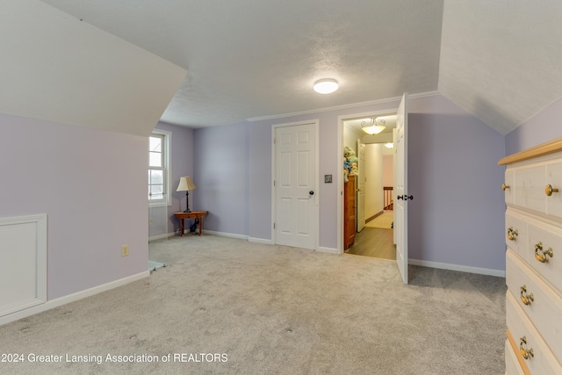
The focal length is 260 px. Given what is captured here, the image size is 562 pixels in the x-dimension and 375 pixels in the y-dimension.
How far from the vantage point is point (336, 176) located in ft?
13.0

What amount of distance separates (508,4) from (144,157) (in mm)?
3321

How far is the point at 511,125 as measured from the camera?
8.30 feet

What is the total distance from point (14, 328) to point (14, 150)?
1378 mm

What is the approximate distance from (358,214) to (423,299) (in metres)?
3.37

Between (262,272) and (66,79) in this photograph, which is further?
(262,272)

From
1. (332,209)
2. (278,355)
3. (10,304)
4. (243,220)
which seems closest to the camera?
(278,355)

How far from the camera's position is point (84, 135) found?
2.50 meters

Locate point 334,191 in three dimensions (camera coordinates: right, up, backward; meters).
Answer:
(0.82, -0.05, -3.98)

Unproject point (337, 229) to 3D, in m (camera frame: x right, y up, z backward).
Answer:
(0.86, -0.64, -3.92)

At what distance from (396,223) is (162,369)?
11.0 feet

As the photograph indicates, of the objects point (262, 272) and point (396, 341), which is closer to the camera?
point (396, 341)

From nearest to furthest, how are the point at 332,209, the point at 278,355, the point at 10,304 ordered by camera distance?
the point at 278,355 < the point at 10,304 < the point at 332,209

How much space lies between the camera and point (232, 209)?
5.19 m

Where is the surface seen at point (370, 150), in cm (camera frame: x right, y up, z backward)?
(238, 99, -689)

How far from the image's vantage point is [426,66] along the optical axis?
254cm

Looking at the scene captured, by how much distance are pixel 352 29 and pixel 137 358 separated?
2699mm

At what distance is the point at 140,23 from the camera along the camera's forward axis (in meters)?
1.88

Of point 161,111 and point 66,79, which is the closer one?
point 66,79

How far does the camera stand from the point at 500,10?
1384mm

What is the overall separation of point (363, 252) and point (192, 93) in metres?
3.39

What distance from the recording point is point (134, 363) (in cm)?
156

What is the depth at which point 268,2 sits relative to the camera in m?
1.66
